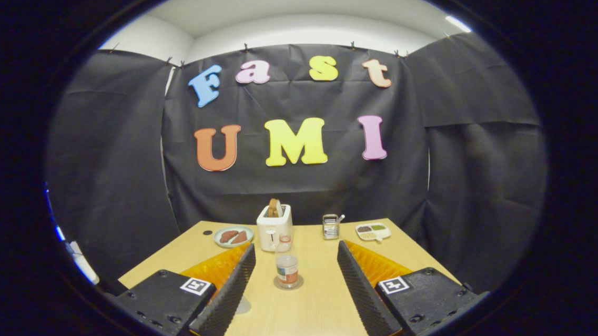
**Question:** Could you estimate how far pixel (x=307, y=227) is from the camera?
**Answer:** 791 millimetres

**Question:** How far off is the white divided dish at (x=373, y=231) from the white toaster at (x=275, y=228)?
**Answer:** 447 millimetres

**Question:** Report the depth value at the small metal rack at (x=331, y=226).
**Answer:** 686 millimetres

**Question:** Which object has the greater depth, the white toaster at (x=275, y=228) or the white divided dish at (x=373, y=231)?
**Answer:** the white divided dish

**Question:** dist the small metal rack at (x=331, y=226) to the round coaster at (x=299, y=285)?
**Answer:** 338 millimetres

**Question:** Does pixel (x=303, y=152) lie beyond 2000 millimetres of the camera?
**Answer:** no

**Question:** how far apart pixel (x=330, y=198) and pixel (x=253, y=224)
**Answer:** 486 millimetres

